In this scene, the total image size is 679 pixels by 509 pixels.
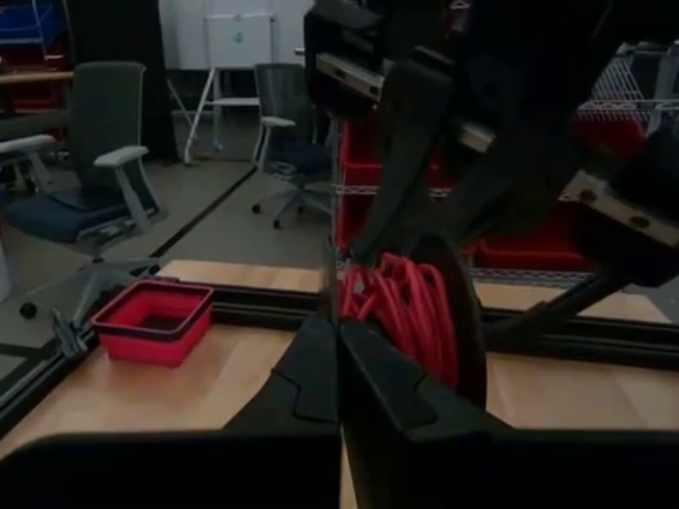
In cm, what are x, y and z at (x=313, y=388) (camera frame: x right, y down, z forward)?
(-0.4, 2.0, 6.9)

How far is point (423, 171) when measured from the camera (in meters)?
0.182

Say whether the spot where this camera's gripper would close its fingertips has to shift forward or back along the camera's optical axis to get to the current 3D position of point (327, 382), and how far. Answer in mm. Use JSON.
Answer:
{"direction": "back", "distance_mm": 38}

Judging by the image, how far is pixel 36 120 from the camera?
2823 mm

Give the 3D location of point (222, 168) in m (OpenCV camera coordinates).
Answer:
(-1.142, -0.832, 4.377)

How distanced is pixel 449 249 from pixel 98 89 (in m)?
2.170

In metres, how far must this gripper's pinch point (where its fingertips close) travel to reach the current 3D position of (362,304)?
0.034

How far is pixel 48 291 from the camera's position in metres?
2.125

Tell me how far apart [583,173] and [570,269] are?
5.706ft

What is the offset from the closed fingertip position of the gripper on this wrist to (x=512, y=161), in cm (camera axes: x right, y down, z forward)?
(6.3, -5.4, 6.6)

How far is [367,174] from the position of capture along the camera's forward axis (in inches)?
69.34

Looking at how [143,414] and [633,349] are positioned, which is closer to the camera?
[143,414]

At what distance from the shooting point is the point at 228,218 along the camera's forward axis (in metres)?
3.144

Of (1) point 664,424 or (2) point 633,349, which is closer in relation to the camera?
(1) point 664,424

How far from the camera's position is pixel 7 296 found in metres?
2.129

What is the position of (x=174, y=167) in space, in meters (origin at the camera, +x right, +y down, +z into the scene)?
(-1.641, -0.865, 4.422)

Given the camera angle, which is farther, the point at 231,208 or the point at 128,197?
the point at 231,208

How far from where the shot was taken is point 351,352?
85 mm

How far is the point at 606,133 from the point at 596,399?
5.201 feet

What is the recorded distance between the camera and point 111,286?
2.052m

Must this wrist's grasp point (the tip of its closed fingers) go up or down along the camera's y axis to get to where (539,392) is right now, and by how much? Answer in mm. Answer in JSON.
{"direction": "down", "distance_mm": 124}

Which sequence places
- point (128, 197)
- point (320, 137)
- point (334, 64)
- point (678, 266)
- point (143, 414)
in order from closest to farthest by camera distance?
point (678, 266) < point (334, 64) < point (143, 414) < point (128, 197) < point (320, 137)

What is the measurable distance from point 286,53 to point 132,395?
14.261 feet

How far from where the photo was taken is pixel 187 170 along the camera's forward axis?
14.149ft

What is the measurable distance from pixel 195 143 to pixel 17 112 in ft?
5.665

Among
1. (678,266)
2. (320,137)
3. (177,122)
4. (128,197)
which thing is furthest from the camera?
(177,122)

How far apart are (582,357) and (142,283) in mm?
544
